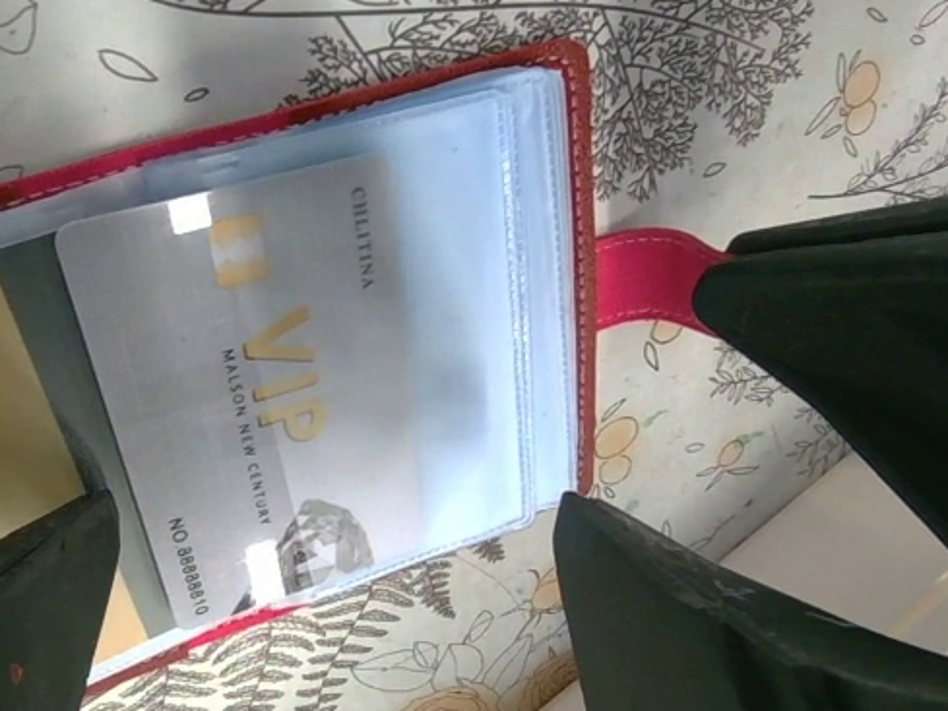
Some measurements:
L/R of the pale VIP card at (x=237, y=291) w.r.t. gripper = left
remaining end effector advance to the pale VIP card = 1 inch
